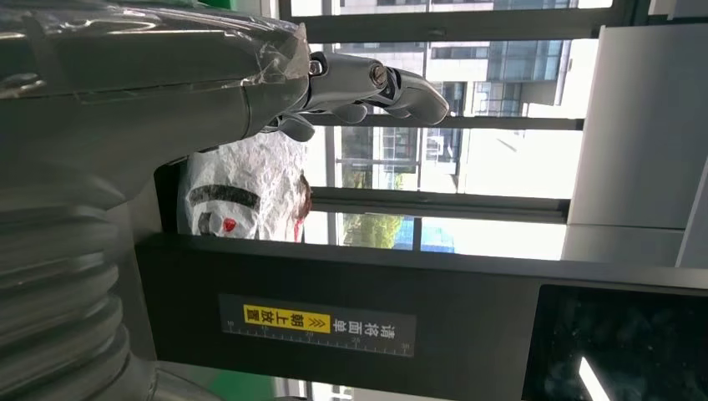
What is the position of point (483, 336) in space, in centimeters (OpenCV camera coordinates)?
(10.9, 11.2, 30.2)

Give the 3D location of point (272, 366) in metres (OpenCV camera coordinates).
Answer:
(-0.079, 0.156, 0.343)

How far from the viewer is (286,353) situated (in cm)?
33.7

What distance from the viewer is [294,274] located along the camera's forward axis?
0.317m

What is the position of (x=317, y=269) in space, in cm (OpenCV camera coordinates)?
(-3.2, 5.7, 31.2)

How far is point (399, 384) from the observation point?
32.4 centimetres

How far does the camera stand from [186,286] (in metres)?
0.338

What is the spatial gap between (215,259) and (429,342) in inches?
8.04

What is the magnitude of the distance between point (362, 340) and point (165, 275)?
0.195 m

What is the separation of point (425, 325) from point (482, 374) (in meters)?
0.067

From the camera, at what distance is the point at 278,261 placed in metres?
0.316

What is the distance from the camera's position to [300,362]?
0.336 meters

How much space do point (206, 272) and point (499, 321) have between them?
262mm

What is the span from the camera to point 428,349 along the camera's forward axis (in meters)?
0.312

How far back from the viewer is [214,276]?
33.1 cm

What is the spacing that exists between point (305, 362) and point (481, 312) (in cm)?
16.7

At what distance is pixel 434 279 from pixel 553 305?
0.098 meters

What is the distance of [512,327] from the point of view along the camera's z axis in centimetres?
29.7
